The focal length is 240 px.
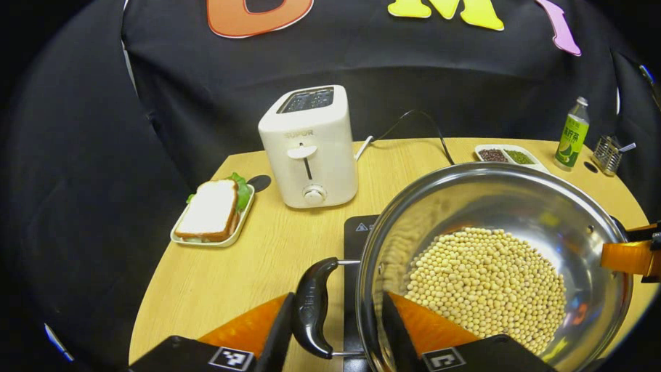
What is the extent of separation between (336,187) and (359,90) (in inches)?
12.58

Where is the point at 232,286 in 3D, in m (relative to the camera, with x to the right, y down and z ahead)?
(-0.125, 0.139, 0.246)

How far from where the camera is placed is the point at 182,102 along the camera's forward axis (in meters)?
0.491

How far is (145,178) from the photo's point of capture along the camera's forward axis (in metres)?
0.493

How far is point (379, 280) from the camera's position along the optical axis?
0.132 m

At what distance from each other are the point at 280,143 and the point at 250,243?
16.1 centimetres

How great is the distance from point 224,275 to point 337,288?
0.154 meters

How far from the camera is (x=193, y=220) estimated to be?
0.994 ft

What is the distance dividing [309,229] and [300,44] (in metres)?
0.448

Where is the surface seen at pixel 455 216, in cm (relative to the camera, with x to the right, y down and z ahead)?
(11.7, 3.2, 19.5)

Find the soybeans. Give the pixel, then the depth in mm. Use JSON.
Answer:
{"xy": [489, 284], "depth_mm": 147}

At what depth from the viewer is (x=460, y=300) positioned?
143 mm

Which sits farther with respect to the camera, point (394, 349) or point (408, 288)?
point (408, 288)

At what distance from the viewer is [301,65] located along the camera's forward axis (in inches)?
18.20

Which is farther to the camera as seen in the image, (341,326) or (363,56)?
(363,56)

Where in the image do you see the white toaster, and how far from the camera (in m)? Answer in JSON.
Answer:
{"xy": [311, 145], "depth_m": 0.274}

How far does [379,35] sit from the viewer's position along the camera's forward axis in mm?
415

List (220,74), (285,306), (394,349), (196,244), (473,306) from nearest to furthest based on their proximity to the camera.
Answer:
(394,349), (285,306), (473,306), (196,244), (220,74)

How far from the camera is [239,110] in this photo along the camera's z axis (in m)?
0.524
